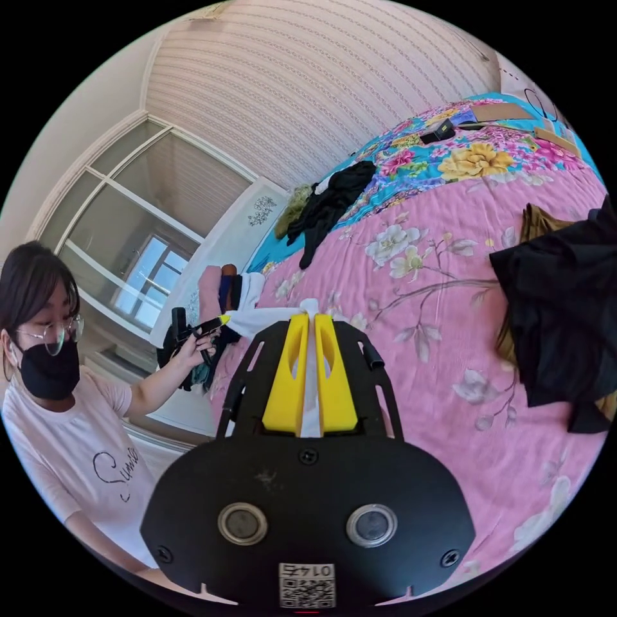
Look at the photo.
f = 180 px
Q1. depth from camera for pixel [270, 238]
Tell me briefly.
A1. About 128.7 centimeters from the camera.

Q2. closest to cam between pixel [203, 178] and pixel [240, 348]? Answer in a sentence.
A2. Pixel [240, 348] is closer to the camera.

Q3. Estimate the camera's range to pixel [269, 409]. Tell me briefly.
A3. Approximately 6.3 centimeters.

